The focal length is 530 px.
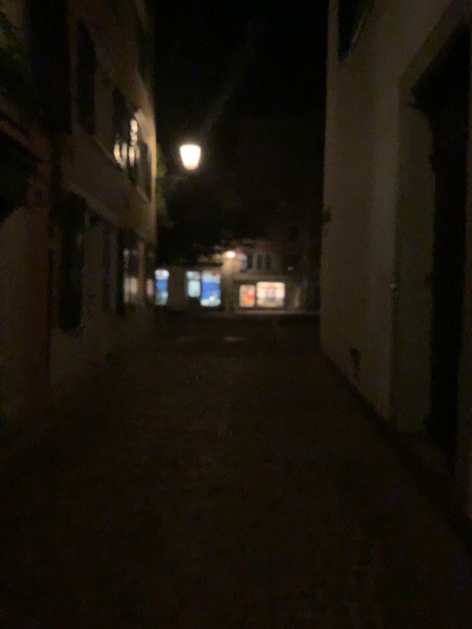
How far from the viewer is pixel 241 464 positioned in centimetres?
416

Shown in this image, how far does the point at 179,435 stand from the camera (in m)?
4.84

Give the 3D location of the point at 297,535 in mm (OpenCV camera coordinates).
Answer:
(360, 1317, 3066)

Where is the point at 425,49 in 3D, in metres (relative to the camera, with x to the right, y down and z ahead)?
(1.40, -1.91, 3.91)

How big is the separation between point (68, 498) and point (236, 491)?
1115mm

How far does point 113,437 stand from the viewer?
473 cm

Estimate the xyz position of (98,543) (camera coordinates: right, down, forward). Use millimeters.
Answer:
(-765, 1319, 2975)

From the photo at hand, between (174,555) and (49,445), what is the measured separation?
203cm

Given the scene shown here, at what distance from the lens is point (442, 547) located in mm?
2930

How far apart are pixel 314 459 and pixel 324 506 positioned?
2.68 ft

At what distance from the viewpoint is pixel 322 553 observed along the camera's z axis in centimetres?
289

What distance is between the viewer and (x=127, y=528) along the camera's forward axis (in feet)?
10.3

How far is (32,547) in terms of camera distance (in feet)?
9.51

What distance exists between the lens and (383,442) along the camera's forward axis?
4.66 metres

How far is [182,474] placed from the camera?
397cm
